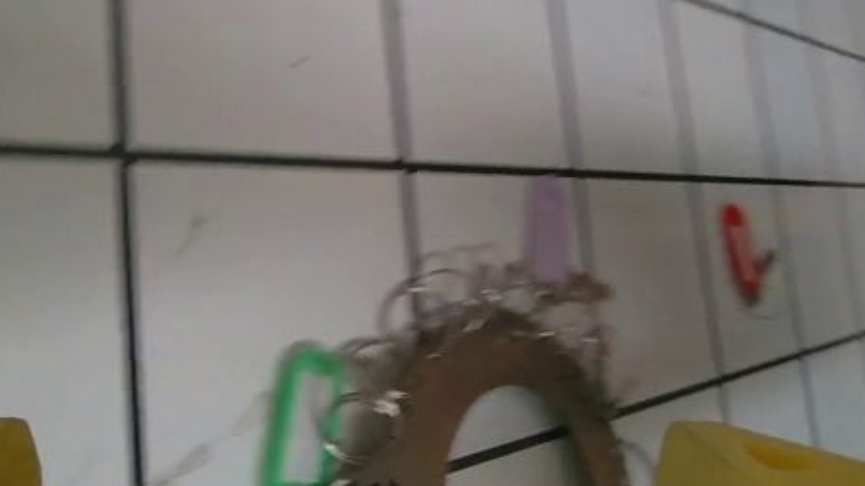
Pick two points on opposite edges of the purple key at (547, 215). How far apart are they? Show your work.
Actual span ≈ 4.1 cm
Opposite edges: (547, 178), (547, 281)
Span in pixels = 281 - 178 = 103 px
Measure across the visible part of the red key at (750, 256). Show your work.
Actual span ≈ 5.3 cm
Opposite edges: (737, 204), (761, 300)
Span in pixels = √((761 - 737)² + (300 - 204)²) = 99 px
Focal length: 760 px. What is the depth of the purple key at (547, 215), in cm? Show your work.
Depth = focal length × actual span / span in pixels = 760 × 4.1 / 103 = 30.3 cm
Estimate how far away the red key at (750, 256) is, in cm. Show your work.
Depth = focal length × actual span / span in pixels = 760 × 5.3 / 99 = 40.7 cm
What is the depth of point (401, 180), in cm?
25.4
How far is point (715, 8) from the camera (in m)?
0.429
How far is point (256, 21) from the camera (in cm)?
22.8
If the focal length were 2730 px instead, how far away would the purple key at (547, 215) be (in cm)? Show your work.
Depth = focal length × actual span / span in pixels = 2730 × 4.1 / 103 = 108.7 cm
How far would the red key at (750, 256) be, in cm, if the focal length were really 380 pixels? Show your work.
Depth = focal length × actual span / span in pixels = 380 × 5.3 / 99 = 20.3 cm
